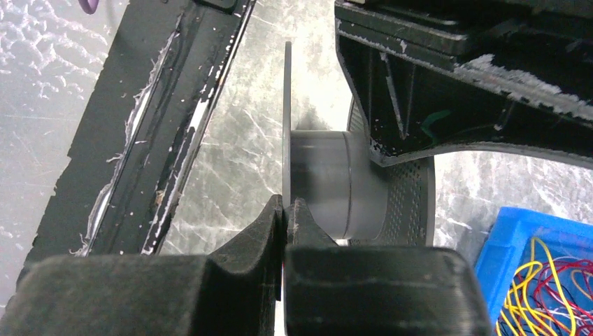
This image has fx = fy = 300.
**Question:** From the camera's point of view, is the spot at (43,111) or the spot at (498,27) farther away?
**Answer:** The spot at (43,111).

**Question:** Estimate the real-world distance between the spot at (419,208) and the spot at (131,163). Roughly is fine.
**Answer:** Best guess: 12 inches.

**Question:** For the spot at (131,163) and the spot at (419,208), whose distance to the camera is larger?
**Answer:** The spot at (131,163) is more distant.

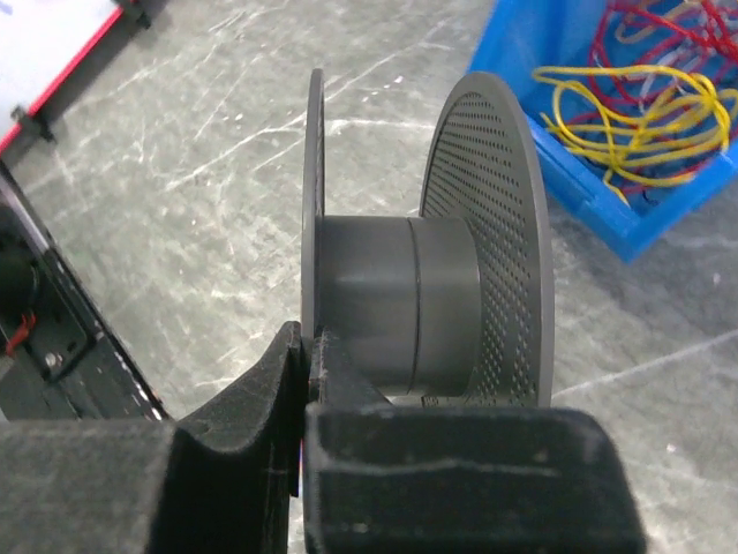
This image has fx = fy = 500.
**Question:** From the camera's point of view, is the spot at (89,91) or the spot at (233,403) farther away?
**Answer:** The spot at (89,91).

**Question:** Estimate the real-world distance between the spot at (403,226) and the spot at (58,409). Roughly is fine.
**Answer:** Best guess: 15 inches.

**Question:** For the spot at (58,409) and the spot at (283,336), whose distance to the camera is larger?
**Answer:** The spot at (58,409) is more distant.

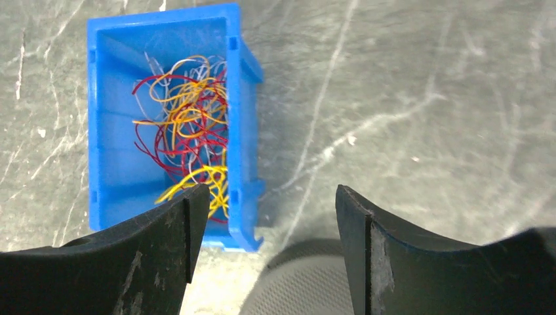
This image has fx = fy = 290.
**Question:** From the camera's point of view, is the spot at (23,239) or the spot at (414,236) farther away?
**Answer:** The spot at (23,239).

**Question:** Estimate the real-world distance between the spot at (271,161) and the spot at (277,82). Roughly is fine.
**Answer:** Best guess: 4 inches.

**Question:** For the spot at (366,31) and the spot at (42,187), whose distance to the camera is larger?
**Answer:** The spot at (42,187) is more distant.

